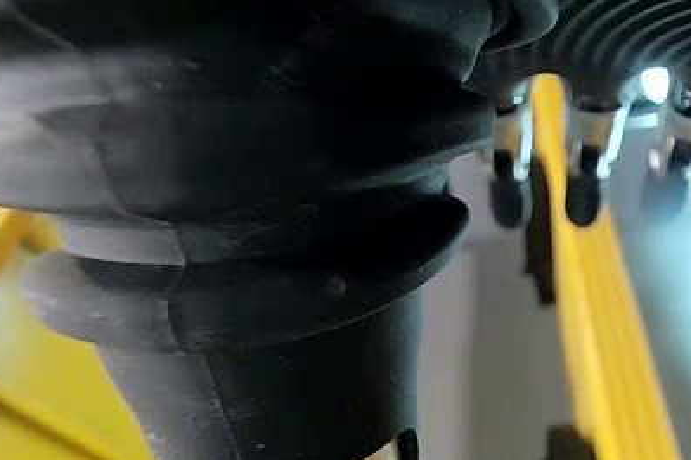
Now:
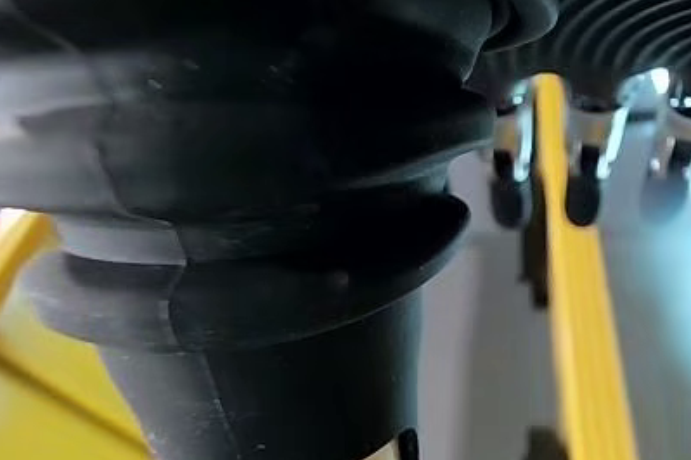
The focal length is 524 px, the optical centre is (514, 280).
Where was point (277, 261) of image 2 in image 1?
on the gripper
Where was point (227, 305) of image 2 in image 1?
on the gripper
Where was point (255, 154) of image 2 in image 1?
on the gripper
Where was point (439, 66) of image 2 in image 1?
on the gripper
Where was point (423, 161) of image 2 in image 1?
on the gripper
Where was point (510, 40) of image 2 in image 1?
on the gripper
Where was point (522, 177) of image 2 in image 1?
on the gripper
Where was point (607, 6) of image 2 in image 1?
on the gripper
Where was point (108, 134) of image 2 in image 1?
on the gripper
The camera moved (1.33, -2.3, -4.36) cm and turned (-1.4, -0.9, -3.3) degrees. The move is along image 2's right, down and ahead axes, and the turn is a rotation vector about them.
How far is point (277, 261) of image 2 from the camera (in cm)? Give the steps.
Same point in image 1: it moves with the camera, so can't triangulate
Depth by eye ~ 5.9 cm
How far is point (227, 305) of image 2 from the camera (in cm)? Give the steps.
Same point in image 1: it moves with the camera, so can't triangulate
Depth by eye ~ 5.8 cm
